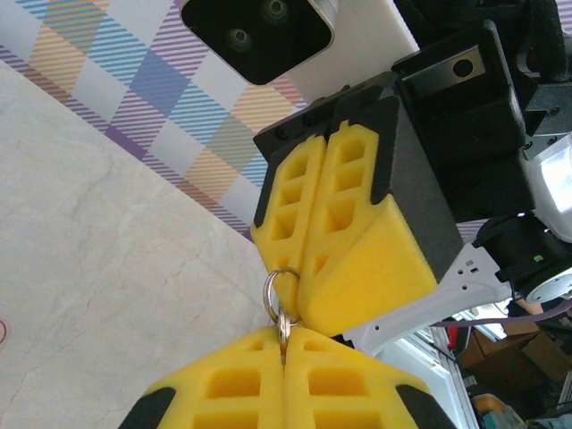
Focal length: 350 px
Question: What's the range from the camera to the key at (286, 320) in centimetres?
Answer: 9.0

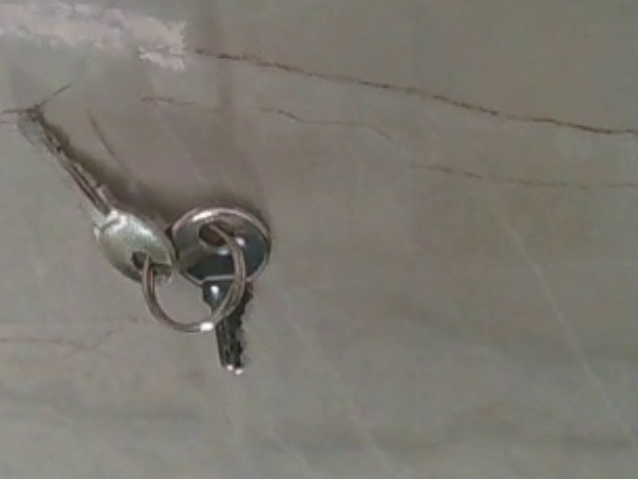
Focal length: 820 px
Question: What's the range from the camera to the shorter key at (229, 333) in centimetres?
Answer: 12.4

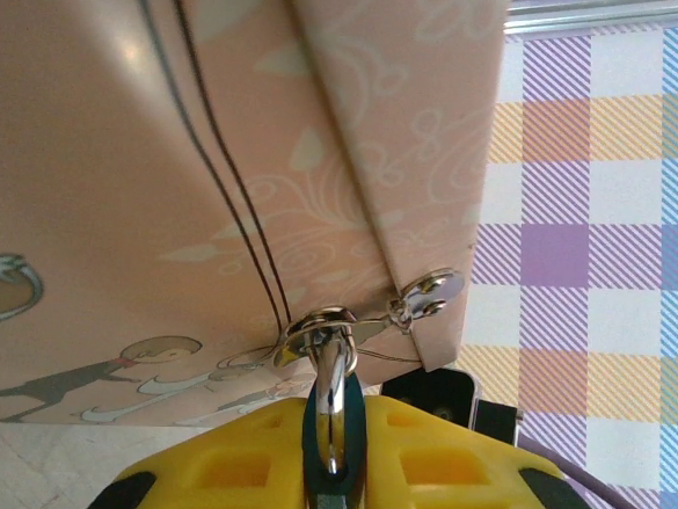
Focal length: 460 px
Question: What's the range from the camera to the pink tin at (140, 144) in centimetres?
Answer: 4.4

